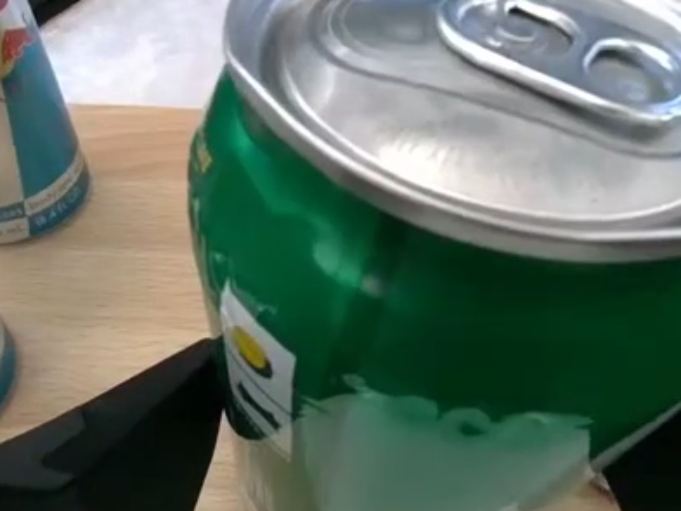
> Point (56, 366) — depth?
15.7cm
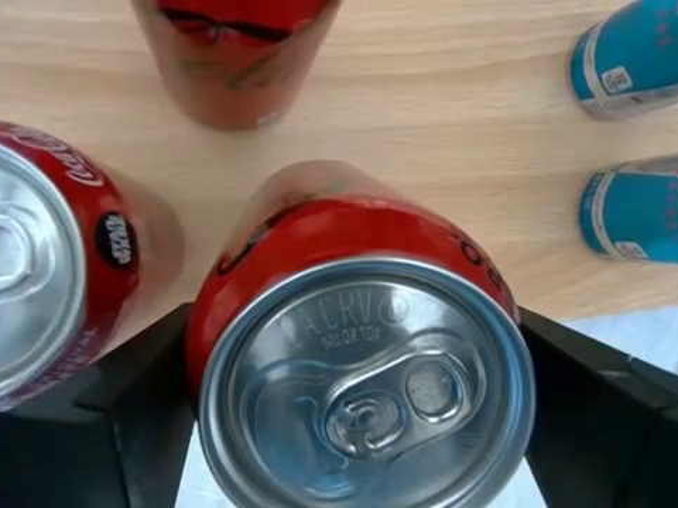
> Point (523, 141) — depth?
24.6cm
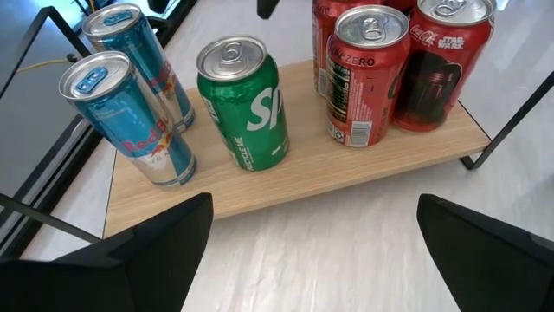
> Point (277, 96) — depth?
22.2cm
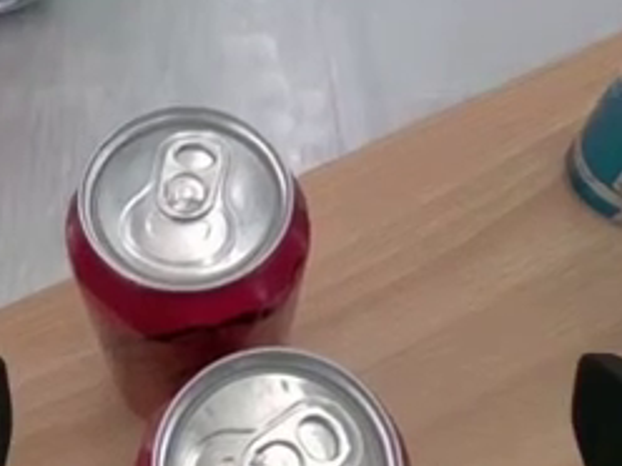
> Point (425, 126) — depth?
37.1cm
